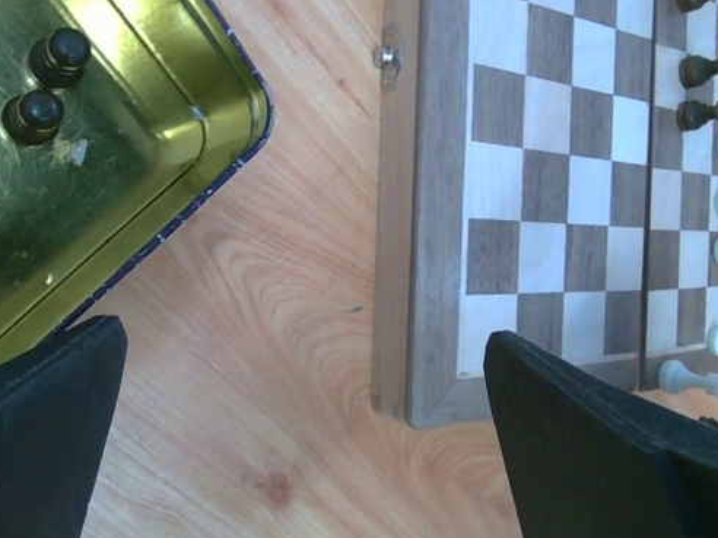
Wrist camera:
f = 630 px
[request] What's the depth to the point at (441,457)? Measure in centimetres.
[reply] 28.8
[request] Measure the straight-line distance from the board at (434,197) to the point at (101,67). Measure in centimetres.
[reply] 12.7
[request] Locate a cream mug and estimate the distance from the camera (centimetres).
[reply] not found
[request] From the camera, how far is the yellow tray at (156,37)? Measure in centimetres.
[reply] 18.9
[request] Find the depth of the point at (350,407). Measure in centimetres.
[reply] 25.7
